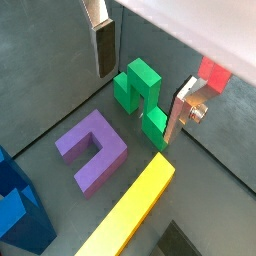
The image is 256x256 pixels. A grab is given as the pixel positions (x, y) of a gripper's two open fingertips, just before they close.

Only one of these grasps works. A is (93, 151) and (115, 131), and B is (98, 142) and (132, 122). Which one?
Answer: A

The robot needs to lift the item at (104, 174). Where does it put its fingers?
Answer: [[91, 155], [116, 127]]

